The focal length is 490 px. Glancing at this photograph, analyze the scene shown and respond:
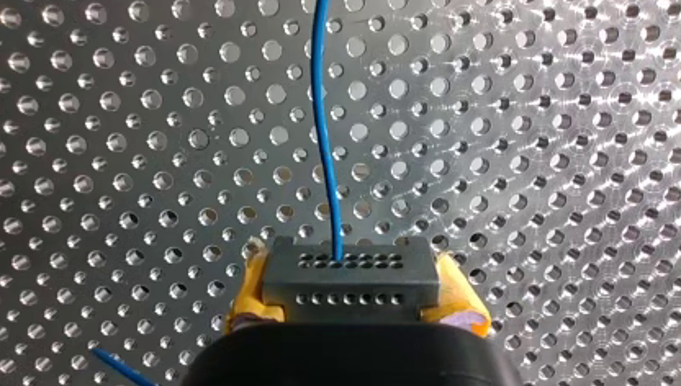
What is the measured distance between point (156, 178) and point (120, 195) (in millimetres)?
21

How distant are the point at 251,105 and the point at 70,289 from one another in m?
0.138

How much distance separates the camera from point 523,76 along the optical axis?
24.4cm

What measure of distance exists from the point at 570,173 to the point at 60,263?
27.0 cm

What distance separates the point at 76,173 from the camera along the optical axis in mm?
249

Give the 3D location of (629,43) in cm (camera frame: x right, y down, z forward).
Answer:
(13.9, -7.2, 23.8)

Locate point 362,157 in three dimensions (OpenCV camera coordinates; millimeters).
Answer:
(11, -18, 249)

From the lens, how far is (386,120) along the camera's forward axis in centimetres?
24.5

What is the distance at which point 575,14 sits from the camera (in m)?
0.235

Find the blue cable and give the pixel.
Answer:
(326,142)

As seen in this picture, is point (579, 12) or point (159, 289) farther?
point (159, 289)

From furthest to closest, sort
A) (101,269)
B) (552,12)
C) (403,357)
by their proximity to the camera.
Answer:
(101,269) → (552,12) → (403,357)

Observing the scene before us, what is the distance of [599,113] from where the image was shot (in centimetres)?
24.9

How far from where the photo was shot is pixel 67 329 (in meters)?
0.269

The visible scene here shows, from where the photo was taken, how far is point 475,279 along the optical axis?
267mm

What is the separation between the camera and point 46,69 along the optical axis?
0.778 feet

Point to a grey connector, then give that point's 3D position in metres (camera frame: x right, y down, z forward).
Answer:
(349,279), at (0.002, 0.020, 0.113)

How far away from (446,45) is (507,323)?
0.500ft

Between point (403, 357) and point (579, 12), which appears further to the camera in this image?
point (579, 12)
